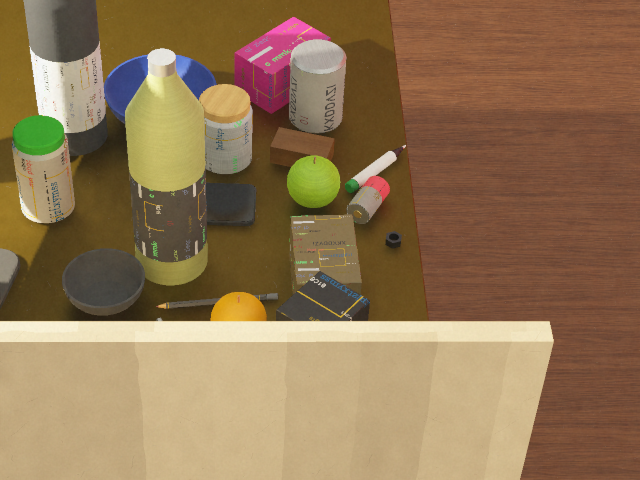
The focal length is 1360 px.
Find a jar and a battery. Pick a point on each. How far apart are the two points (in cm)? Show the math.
Jar: pixel (227, 128), depth ≈ 173.7 cm
Battery: pixel (368, 199), depth ≈ 173.0 cm
Offset across the image ≈ 20.1 cm
Depth offset = 173.7 − 173.0 = 0.7 cm
Straight-line distance = √(offset across the image² + depth offset²) = √(20.1² + 0.7²) = 20.1 cm
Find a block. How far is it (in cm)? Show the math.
Location: (299, 146)
Opposite edges: (271, 144), (332, 156)
Apparent span = √((332 − 271)² + (156 − 144)²) = 62 px
True span ≈ 8.2 cm
Distance = focal length × true span / apparent span = 1360 × 8.2 / 62 = 179.9 cm
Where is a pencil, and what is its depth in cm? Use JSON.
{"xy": [211, 301], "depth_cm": 162.7}
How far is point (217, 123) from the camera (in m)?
1.737
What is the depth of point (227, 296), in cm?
156.8
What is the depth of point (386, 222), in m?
1.747
